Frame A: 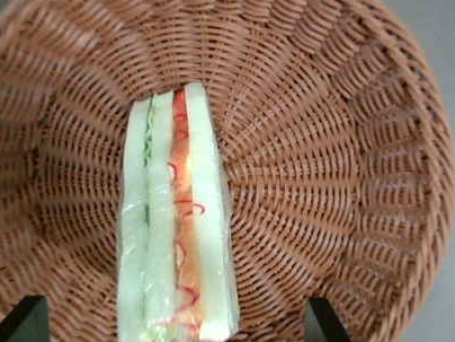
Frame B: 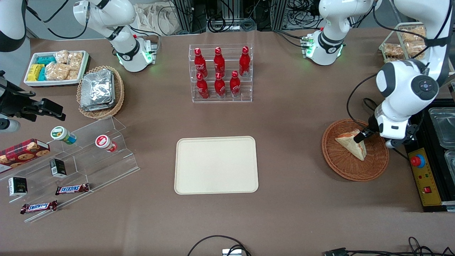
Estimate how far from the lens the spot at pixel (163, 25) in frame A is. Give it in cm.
27.6 centimetres.
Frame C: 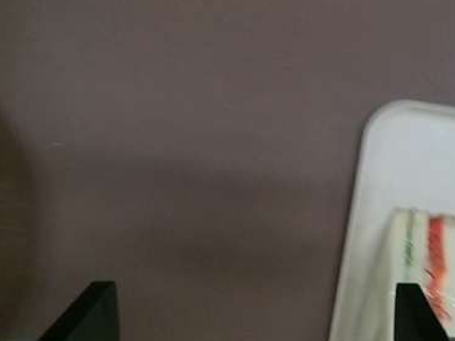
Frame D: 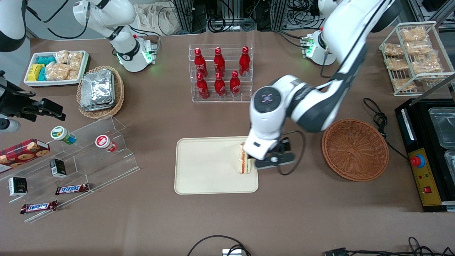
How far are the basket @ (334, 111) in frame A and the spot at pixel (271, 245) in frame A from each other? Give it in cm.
9.6 centimetres.
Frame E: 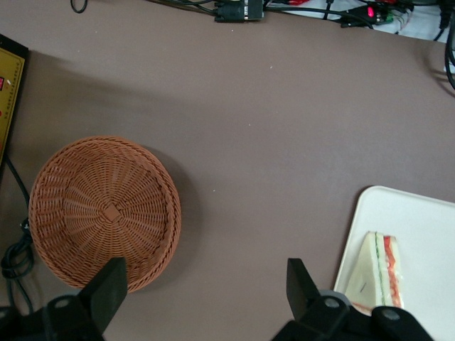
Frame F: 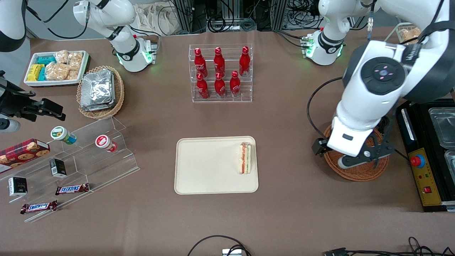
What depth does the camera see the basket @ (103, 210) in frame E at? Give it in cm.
53.9 centimetres.
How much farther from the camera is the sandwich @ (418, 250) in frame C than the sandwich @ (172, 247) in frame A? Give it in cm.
14.2 centimetres.
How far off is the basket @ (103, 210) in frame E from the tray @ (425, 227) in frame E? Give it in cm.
60.3 centimetres.
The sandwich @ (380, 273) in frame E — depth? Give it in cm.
44.2 centimetres.
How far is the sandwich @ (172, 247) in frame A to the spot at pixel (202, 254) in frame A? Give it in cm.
1.4 centimetres.
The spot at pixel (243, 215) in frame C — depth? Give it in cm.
40.5 centimetres.
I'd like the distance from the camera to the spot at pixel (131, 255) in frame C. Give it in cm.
42.9 centimetres.
